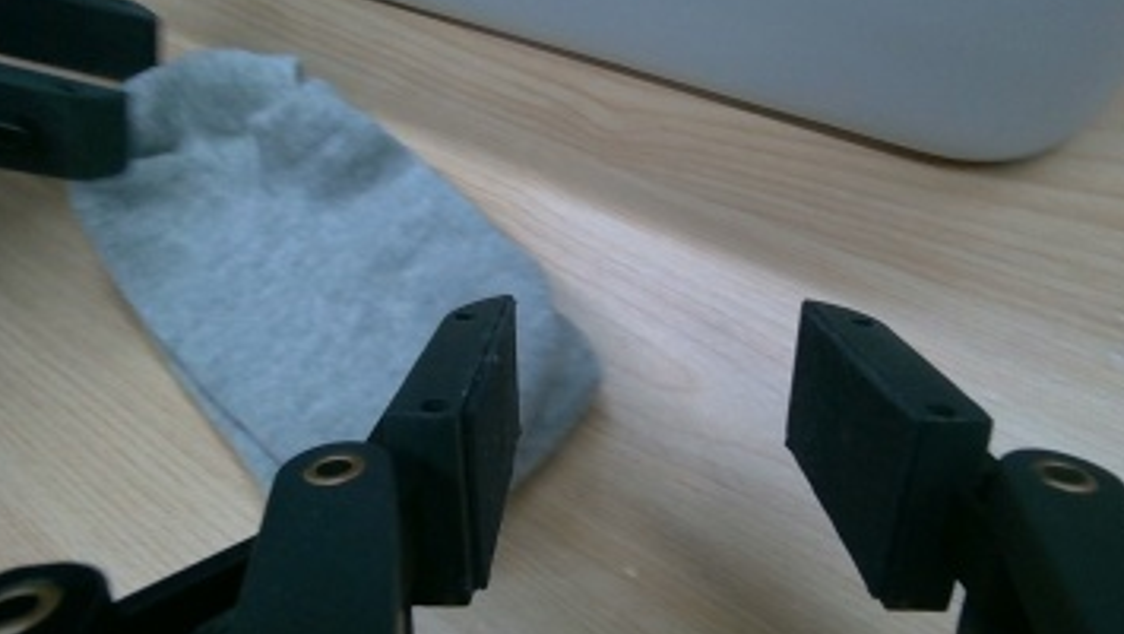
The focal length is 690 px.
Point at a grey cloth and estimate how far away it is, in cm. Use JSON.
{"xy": [296, 248], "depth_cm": 18.1}
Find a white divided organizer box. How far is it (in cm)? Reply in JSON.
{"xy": [957, 52], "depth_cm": 13.9}
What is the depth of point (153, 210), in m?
0.19
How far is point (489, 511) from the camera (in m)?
0.08
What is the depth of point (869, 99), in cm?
16.1
